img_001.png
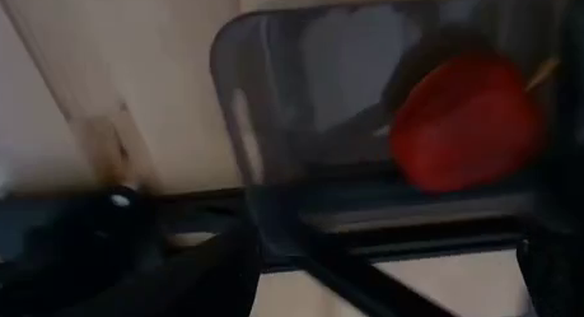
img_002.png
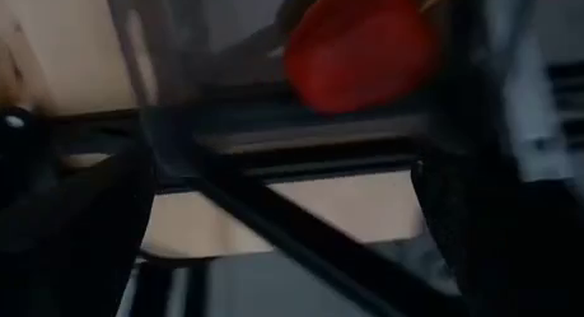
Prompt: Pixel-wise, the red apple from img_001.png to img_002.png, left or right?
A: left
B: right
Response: A: left

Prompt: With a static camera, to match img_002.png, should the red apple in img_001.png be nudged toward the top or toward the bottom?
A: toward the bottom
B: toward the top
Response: B: toward the top

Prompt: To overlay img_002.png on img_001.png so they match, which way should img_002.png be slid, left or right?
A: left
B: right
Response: B: right

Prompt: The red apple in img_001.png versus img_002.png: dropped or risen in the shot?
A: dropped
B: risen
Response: A: dropped

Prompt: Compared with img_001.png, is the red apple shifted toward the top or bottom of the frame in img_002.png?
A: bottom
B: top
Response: B: top

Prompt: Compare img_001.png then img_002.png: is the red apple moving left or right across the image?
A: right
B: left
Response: B: left

